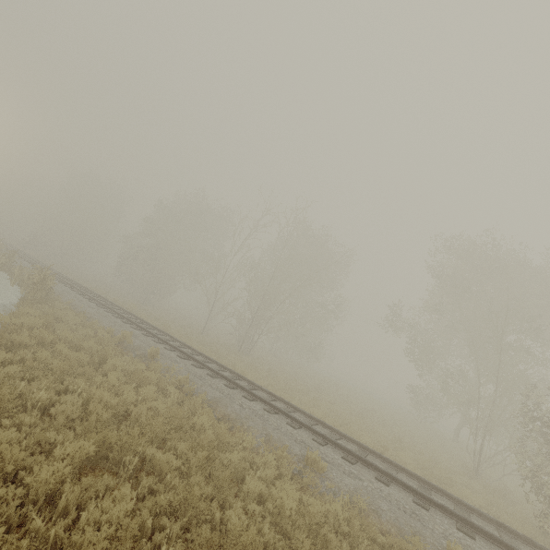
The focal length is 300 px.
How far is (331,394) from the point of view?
23091mm

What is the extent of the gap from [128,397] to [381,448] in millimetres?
10204

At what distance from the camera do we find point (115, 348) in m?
11.9

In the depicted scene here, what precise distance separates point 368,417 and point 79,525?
1805cm

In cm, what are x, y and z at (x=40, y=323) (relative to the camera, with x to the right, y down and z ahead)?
(-852, 176, 1066)

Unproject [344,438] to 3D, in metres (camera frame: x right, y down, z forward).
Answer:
(2.50, 5.90, 10.79)

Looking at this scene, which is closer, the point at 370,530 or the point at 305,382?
the point at 370,530

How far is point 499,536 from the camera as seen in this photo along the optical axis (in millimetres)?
7918

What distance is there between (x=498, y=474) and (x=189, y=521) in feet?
72.4

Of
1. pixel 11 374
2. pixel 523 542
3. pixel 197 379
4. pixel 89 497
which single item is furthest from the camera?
pixel 197 379

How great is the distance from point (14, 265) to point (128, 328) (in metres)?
12.8

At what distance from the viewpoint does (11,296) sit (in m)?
15.0

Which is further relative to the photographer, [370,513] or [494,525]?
[494,525]

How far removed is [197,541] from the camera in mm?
3982

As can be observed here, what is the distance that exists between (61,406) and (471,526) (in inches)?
390

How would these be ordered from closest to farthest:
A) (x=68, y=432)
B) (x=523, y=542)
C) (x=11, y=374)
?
(x=68, y=432), (x=11, y=374), (x=523, y=542)

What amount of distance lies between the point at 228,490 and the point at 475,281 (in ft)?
80.5

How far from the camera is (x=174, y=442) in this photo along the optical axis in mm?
6538

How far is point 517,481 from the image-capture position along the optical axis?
18966 mm

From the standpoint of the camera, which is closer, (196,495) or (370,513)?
(196,495)
